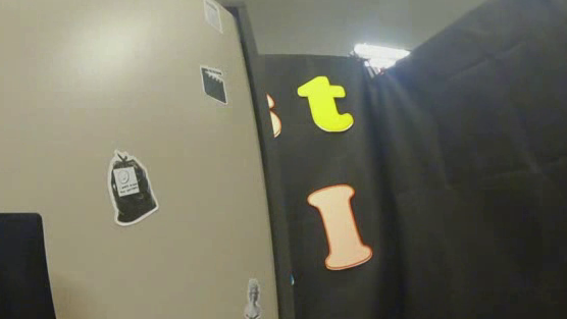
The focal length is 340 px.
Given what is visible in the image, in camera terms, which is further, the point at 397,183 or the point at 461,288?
the point at 397,183

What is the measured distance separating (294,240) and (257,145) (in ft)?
1.989

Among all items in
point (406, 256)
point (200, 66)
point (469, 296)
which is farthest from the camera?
point (406, 256)

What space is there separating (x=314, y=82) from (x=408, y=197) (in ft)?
1.913

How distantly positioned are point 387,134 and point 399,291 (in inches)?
24.18

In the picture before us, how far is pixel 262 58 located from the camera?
122.9cm

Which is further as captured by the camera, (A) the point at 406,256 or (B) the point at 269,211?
(A) the point at 406,256

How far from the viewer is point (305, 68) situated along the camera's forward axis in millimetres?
1254

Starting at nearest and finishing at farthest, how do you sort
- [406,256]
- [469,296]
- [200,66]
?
[200,66] → [469,296] → [406,256]

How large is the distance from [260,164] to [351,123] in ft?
2.779

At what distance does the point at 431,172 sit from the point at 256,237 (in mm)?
822

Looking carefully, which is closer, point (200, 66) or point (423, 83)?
point (200, 66)

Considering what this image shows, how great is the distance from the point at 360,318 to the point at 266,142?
2.586 ft

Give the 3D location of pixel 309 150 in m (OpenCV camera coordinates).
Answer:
(0.087, -0.035, 1.081)

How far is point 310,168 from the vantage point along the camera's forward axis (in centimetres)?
105.1

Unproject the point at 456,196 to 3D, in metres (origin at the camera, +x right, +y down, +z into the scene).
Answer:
(0.536, 0.101, 0.894)

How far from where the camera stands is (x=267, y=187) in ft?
1.276

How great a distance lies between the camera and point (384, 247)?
3.262ft

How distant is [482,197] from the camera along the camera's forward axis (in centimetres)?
81.6

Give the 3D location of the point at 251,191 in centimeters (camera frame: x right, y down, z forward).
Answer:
(-3.5, 4.0, 35.9)

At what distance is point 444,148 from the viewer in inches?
37.87

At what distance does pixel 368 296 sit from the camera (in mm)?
914

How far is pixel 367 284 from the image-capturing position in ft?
3.047
